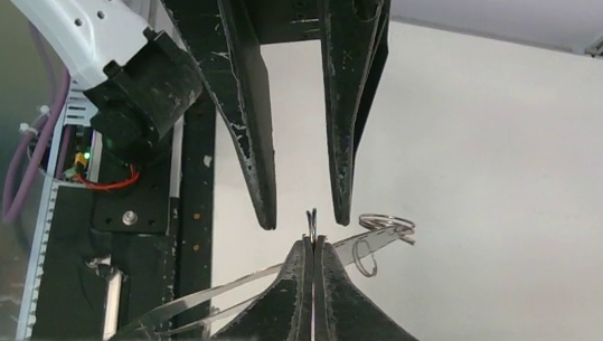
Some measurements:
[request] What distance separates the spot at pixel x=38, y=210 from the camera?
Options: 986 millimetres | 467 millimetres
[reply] 467 millimetres
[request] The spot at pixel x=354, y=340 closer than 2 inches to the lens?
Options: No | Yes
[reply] No
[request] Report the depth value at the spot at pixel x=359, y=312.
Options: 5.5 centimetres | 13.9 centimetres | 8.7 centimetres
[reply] 8.7 centimetres
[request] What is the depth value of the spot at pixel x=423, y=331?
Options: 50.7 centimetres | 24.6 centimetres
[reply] 50.7 centimetres
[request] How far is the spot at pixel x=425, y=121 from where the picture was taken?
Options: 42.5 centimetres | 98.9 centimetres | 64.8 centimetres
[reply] 64.8 centimetres
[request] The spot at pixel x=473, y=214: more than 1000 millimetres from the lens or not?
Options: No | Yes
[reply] No
